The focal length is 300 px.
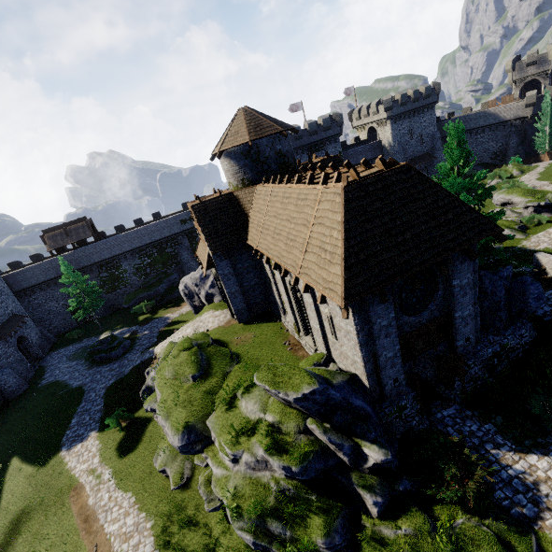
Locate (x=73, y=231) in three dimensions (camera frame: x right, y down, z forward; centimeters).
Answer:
(-2909, -646, 4222)

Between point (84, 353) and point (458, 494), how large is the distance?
3799 centimetres

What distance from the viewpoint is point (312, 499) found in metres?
11.0

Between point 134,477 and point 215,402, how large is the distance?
29.0ft

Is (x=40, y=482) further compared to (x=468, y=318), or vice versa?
(x=40, y=482)

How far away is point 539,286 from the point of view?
44.3 feet

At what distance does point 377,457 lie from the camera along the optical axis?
10.5m

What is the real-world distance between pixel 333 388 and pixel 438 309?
5.35 m

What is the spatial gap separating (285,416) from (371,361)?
13.3 feet

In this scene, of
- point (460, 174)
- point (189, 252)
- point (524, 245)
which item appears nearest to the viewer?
point (460, 174)

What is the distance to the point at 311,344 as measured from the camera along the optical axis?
17012 millimetres

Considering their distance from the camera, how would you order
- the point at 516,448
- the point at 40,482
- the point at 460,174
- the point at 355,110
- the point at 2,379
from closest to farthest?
the point at 516,448, the point at 460,174, the point at 40,482, the point at 2,379, the point at 355,110

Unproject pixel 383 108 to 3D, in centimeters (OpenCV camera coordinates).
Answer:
(1795, -2810, 5026)

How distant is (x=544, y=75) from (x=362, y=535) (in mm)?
71713

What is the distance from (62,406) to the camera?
86.5 feet

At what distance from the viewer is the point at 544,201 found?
26764 millimetres

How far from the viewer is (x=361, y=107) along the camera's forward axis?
54034 mm

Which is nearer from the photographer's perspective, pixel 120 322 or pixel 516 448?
pixel 516 448

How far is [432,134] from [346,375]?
57373 millimetres

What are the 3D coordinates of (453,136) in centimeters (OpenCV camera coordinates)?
(797, -628, 1355)

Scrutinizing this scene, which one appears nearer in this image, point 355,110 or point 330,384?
point 330,384

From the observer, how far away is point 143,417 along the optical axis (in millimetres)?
22083

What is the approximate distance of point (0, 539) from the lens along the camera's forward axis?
59.1ft
